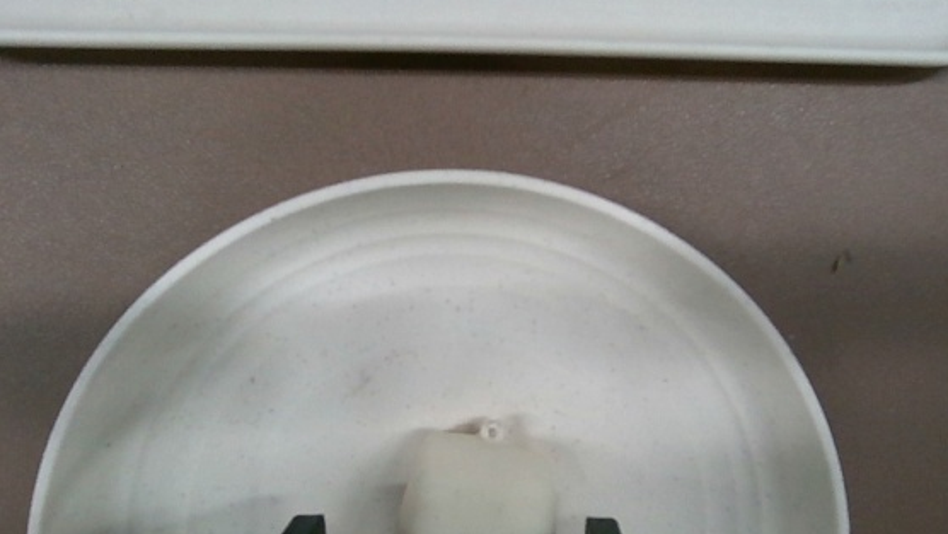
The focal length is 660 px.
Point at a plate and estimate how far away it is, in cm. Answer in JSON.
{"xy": [377, 311], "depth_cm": 16.6}
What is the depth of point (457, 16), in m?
0.16
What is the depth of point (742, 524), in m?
0.17
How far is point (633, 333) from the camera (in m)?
0.17
